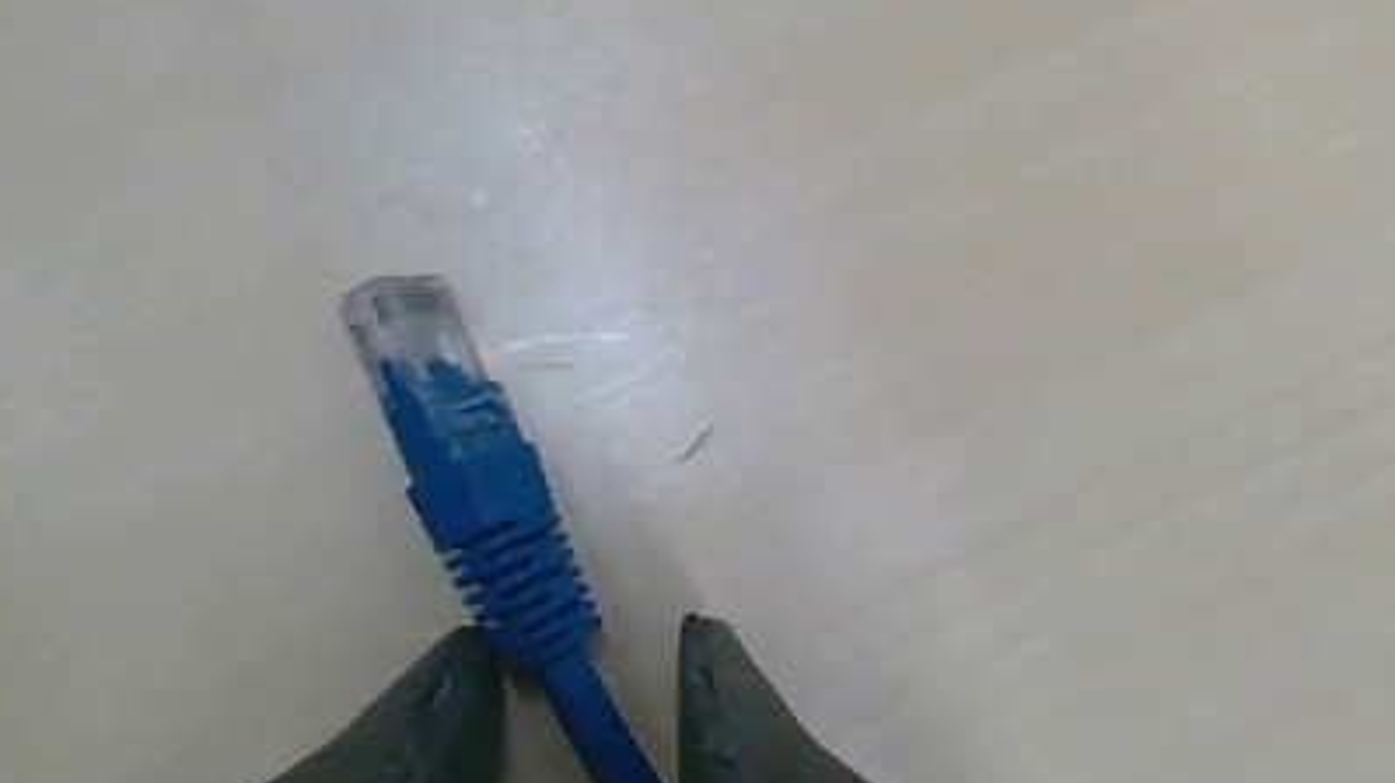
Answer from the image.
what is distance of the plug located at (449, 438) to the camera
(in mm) 137
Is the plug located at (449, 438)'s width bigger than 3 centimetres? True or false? false
